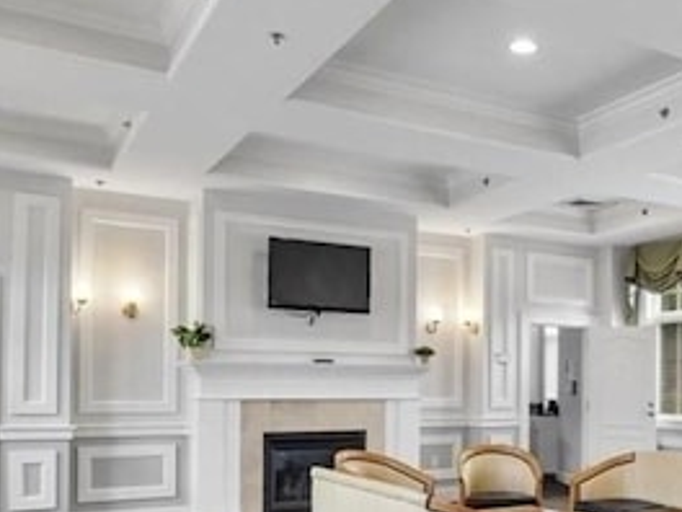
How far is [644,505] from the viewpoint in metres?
5.23

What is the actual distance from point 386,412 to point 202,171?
2.66 metres

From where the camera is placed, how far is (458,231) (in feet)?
28.3

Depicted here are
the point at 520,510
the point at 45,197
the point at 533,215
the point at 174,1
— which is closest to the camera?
the point at 174,1

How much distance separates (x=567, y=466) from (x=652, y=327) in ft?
8.30

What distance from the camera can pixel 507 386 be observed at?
8607 mm

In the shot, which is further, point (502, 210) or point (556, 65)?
point (502, 210)

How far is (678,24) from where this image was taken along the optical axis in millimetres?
3716

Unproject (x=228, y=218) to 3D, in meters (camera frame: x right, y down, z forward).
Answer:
(-0.89, -0.28, 7.36)

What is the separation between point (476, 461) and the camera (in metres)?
6.33

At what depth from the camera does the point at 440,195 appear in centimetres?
770

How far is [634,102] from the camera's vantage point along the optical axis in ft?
17.5

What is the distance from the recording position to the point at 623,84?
521cm

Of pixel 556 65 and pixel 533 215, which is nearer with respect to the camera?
pixel 556 65

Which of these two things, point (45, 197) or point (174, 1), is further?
point (45, 197)

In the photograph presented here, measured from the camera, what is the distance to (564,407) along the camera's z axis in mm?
10234

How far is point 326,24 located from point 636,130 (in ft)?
7.73

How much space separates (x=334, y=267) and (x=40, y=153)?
2.41 metres

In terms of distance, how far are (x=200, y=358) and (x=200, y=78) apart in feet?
9.36

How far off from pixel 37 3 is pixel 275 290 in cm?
325

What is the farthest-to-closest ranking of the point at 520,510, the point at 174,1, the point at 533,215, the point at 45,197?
the point at 533,215
the point at 45,197
the point at 520,510
the point at 174,1

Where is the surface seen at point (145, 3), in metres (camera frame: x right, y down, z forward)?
(-0.93, -1.23, 4.61)

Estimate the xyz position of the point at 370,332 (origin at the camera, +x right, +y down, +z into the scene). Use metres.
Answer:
(0.30, 0.71, 7.80)
